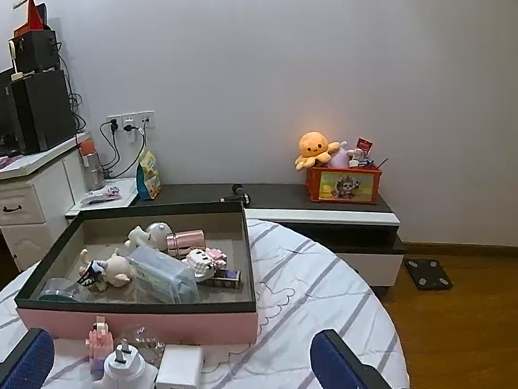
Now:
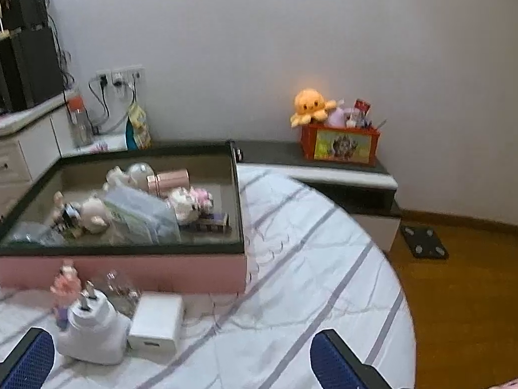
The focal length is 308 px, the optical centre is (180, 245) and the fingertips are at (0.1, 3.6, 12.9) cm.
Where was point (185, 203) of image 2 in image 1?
[202, 263]
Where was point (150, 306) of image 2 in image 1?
[174, 357]
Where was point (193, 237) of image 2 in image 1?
[209, 293]
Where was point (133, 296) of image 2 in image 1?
[159, 348]
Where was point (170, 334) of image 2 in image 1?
[192, 381]
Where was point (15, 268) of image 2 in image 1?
[46, 319]
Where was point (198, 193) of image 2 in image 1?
[213, 252]
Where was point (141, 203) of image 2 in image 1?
[162, 263]
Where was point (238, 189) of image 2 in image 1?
[248, 246]
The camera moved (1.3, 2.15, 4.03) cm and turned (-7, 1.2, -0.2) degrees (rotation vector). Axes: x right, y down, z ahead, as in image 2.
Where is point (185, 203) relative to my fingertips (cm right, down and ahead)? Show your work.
Same point in image 1: (202, 263)
Lens distortion: small
Corrected for the turn = (202, 263) rotated by (7, -1.2, 0.2) degrees = (196, 225)
Parallax in y = 225 - 203 = 22 px
Pixels from centre = 225 - 245 = -20 px
Depth = (focal length · move down - pixels from centre · move ahead) / parallax = (308 · 2.15 - (-20) · 4.03) / 22 = (662.2 - (-80.6)) / 22 = 742.8 / 22 = 33.8 cm
Right of the camera = (x - centre x) · depth / focal length = (185 - 180) · 33.8 / 308 = 0.5 cm
Down from the camera = (y - centre y) · depth / focal length = (203 - 245) · 33.8 / 308 = -4.6 cm
From the fingertips = (right, down, depth) - fingertips = (0.5, -4.6, 33.8) - (0.1, 3.6, 12.9) = (0.4, -8.2, 20.9) cm
Between the fingers? no
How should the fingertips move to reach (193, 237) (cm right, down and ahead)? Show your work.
Same point in image 1: (209, 293)
Lens distortion: small
Corrected for the turn = (209, 293) rotated by (7, -1.2, 0.2) degrees = (202, 255)
Parallax in y = 255 - 237 = 18 px
Pixels from centre = 255 - 245 = 10 px
Depth = (focal length · move down - pixels from centre · move ahead) / parallax = (308 · 2.15 - 10 · 4.03) / 18 = (662.2 - 40.3) / 18 = 621.9 / 18 = 34.5 cm
Right of the camera = (x - centre x) · depth / focal length = (193 - 180) · 34.5 / 308 = 1.5 cm
Down from the camera = (y - centre y) · depth / focal length = (237 - 245) · 34.5 / 308 = -0.9 cm
From the fingertips = (right, down, depth) - fingertips = (1.5, -0.9, 34.5) - (0.1, 3.6, 12.9) = (1.4, -4.5, 21.6) cm
Between the fingers? no
